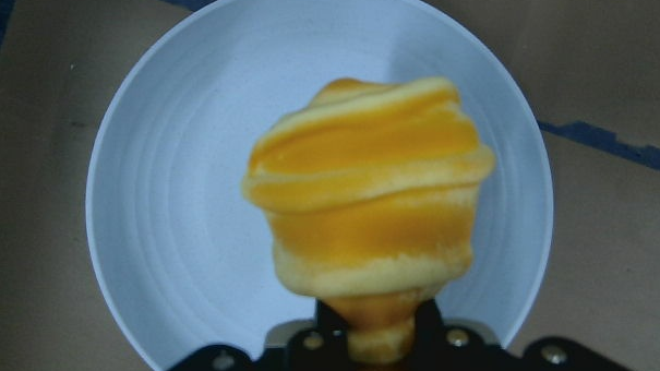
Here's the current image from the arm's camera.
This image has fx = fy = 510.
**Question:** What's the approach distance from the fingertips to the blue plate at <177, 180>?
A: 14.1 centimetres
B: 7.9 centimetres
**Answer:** B: 7.9 centimetres

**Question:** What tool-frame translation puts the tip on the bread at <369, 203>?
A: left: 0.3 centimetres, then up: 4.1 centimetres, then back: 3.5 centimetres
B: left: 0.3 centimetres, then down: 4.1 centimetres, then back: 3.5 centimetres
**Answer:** A: left: 0.3 centimetres, then up: 4.1 centimetres, then back: 3.5 centimetres

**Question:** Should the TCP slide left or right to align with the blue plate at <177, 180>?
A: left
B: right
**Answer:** A: left

